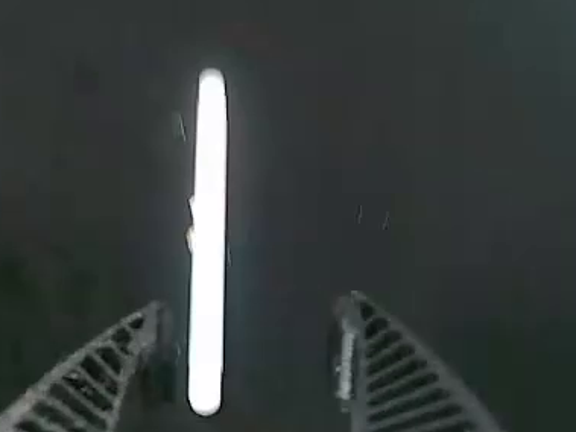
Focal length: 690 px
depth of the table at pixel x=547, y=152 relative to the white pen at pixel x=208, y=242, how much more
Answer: 6.0 cm, approximately.
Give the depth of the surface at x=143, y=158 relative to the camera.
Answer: Its depth is about 29.1 cm.
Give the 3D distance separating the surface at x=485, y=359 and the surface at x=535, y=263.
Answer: I get 5.4 cm.
